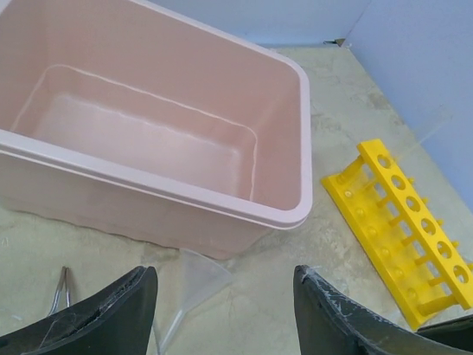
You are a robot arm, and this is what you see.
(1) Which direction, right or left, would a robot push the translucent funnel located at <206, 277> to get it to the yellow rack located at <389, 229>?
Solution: right
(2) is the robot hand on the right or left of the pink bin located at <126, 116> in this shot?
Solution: right
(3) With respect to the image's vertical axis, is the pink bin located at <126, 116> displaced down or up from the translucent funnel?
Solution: up
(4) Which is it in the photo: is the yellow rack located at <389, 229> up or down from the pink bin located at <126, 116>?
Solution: down
